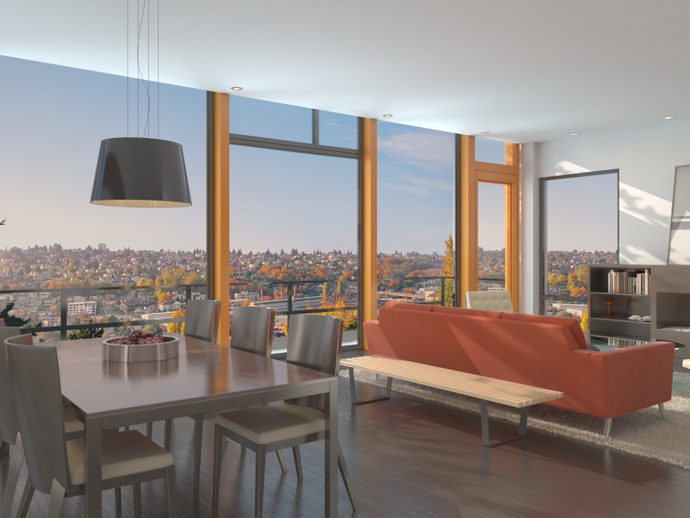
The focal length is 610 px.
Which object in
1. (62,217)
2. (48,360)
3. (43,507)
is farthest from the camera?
(62,217)

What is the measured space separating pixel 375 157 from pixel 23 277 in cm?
455

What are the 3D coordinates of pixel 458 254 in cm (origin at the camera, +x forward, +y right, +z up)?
(962, 178, 8)

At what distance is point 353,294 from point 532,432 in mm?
4154

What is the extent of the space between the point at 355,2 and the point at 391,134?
436cm

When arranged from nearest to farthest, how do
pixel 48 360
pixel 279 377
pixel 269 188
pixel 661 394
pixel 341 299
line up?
pixel 48 360 → pixel 279 377 → pixel 661 394 → pixel 269 188 → pixel 341 299

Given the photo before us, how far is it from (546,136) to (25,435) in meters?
8.81

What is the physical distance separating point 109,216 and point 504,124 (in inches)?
214

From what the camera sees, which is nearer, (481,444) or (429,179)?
(481,444)

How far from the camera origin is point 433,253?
9326mm

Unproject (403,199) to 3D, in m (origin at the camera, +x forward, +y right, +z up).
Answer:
(8.95, 0.85, 0.87)

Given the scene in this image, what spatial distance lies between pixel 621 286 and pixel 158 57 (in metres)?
6.57

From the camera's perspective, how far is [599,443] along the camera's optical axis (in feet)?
13.9

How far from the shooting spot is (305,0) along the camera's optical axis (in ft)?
14.6

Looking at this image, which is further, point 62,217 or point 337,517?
point 62,217

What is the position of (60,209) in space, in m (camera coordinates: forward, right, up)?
(6.16, -2.85, 0.50)

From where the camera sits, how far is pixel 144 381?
2.90m

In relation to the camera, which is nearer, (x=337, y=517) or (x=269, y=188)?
(x=337, y=517)

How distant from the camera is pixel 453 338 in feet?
17.1

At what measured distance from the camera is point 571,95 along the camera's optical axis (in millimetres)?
7101

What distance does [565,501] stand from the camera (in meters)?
3.27

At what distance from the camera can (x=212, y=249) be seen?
7112 mm

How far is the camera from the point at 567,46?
17.8 ft
